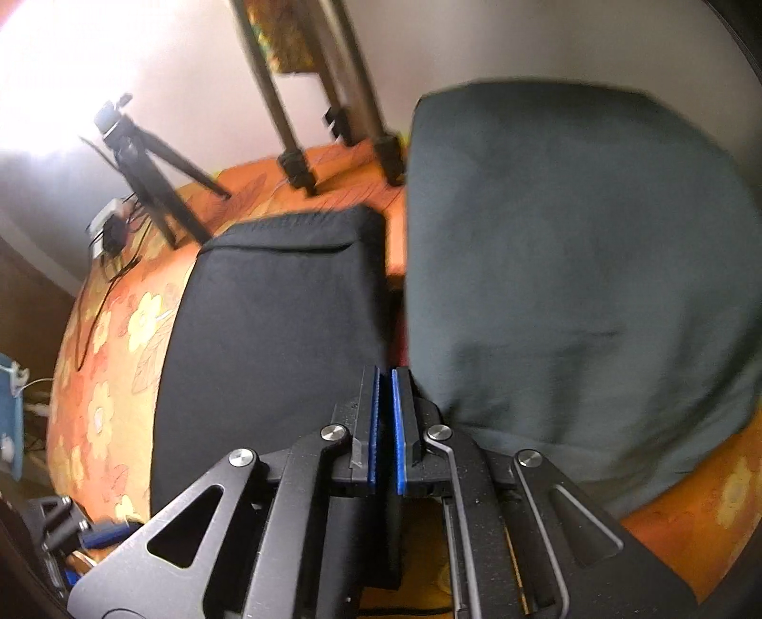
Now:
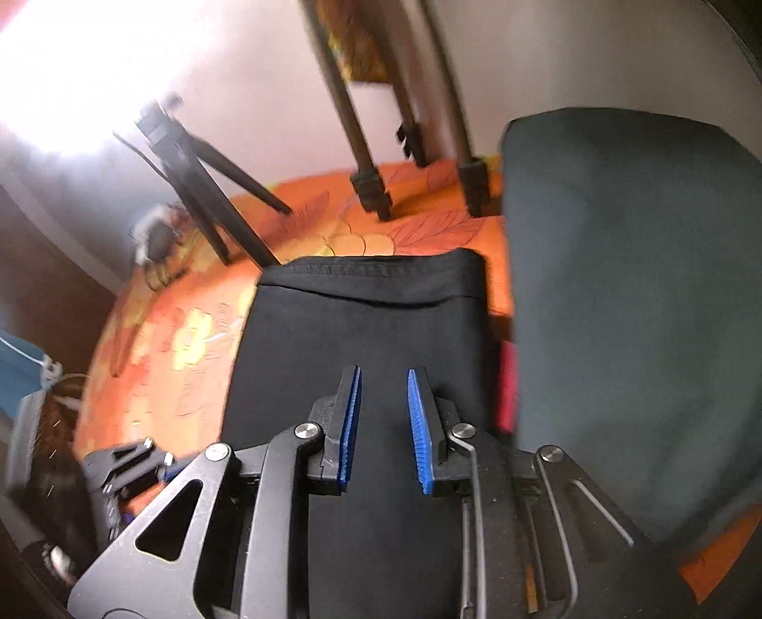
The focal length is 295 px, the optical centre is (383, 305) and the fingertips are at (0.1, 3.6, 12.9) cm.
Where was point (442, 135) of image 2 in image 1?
[363, 116]
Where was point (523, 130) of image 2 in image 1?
[428, 104]
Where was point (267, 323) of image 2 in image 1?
[205, 288]
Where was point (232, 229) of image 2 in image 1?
[178, 215]
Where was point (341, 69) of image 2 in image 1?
[269, 61]
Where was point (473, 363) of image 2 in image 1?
[367, 302]
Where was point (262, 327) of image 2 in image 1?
[201, 293]
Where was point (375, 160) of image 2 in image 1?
[301, 142]
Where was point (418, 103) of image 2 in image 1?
[344, 89]
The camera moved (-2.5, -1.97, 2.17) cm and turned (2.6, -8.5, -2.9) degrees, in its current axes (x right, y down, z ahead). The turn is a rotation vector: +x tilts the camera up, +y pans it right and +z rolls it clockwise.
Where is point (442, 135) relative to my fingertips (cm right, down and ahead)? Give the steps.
In image 1: (363, 116)
Lens distortion: too large to triangulate
Estimated depth ≈ 24.9 cm
Right of the camera ≈ 5.7 cm
Down from the camera ≈ -16.6 cm
Offset = (right, down, depth) − fingertips = (5.7, -16.6, 24.9) − (0.1, 3.6, 12.9) = (5.6, -20.2, 12.0) cm
Between the fingers? no
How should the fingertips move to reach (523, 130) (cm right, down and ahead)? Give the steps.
In image 1: (428, 104)
Lens distortion: too large to triangulate
Estimated depth ≈ 15.0 cm
Right of the camera ≈ 9.1 cm
Down from the camera ≈ -11.3 cm
Offset = (right, down, depth) − fingertips = (9.1, -11.3, 15.0) − (0.1, 3.6, 12.9) = (9.0, -14.9, 2.1) cm
Between the fingers? no
